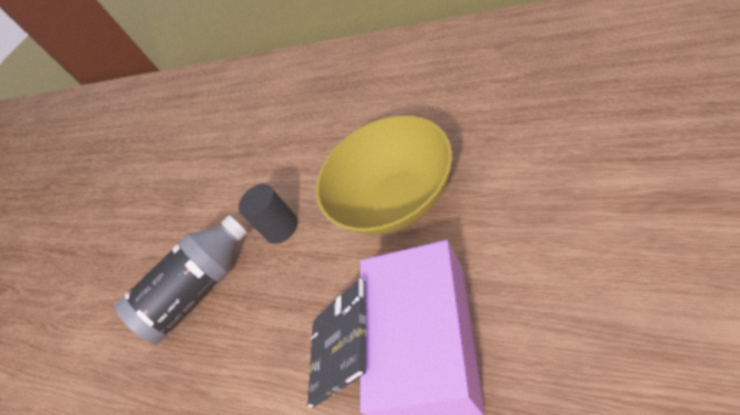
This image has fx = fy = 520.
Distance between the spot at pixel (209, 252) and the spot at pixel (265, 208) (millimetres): 80 mm
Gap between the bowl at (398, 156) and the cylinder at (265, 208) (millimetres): 50 mm
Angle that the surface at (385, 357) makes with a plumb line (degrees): 90 degrees
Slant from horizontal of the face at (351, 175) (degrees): 49 degrees
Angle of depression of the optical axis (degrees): 47 degrees
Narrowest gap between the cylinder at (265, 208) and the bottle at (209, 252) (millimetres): 10 mm
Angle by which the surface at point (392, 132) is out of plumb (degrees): 27 degrees
